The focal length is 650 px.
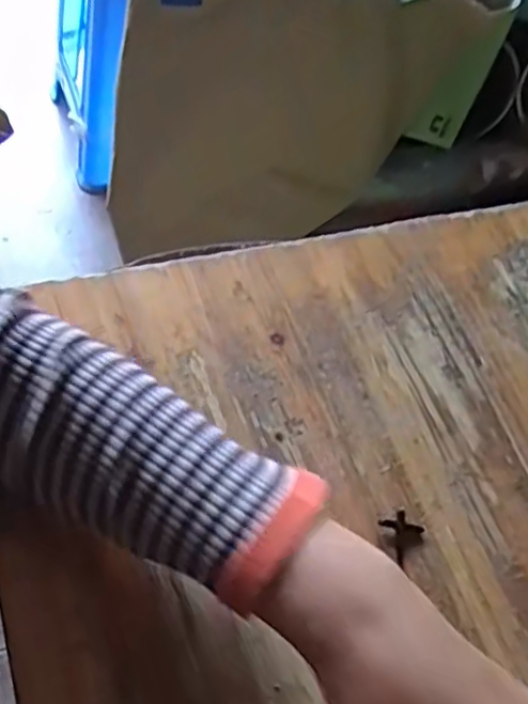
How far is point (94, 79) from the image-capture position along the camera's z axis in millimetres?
1450

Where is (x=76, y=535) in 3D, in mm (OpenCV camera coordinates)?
(-85, 84, 276)

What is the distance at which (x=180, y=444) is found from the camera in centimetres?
22.6

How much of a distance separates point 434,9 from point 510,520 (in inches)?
30.41

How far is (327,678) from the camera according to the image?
0.644 ft

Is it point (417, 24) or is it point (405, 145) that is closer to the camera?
point (417, 24)

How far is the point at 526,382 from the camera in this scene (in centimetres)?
39.6

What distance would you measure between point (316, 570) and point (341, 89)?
2.993 feet

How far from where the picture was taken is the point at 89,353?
244 mm

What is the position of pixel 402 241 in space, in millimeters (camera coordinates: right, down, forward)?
(79, -61, 437)

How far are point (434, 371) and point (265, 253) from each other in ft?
0.39

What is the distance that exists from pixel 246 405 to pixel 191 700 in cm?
15.3

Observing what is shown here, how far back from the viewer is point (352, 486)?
33.2 centimetres

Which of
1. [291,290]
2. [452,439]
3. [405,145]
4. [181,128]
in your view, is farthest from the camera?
[405,145]

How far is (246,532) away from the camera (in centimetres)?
21.0

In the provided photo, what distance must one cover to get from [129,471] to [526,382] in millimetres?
258

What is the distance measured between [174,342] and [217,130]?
30.17 inches

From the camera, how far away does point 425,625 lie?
203mm

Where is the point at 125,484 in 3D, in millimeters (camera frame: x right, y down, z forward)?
(-49, 47, 220)

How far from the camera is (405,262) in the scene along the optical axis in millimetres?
427

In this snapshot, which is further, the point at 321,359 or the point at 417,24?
the point at 417,24

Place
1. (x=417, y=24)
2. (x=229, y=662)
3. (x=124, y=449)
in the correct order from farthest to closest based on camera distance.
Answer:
(x=417, y=24)
(x=229, y=662)
(x=124, y=449)

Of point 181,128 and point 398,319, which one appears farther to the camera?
point 181,128
